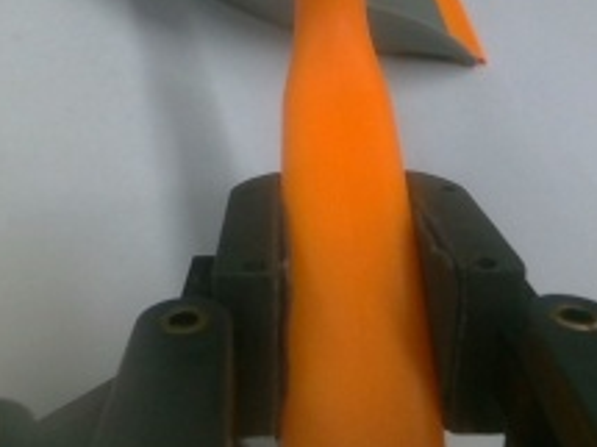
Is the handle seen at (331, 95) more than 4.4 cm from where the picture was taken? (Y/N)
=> Y
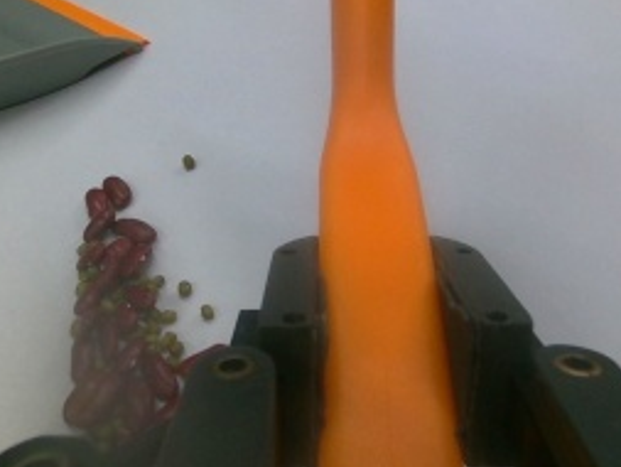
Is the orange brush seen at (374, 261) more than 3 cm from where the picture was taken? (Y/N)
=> Y
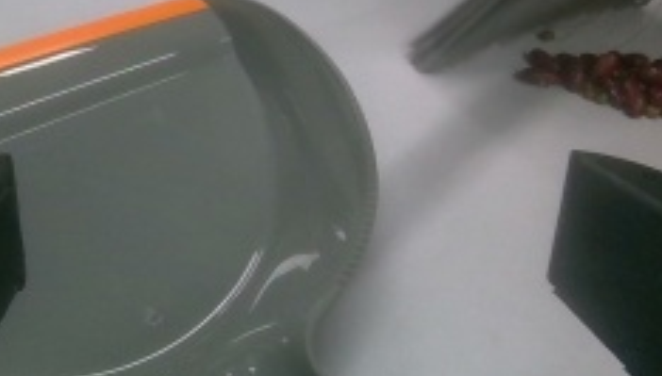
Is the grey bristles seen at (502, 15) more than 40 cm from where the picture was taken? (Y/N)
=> N
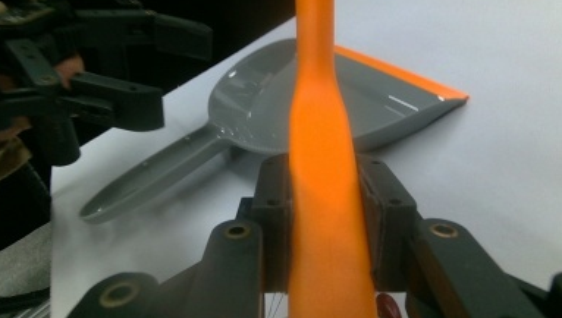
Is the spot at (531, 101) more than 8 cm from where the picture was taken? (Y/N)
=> Y
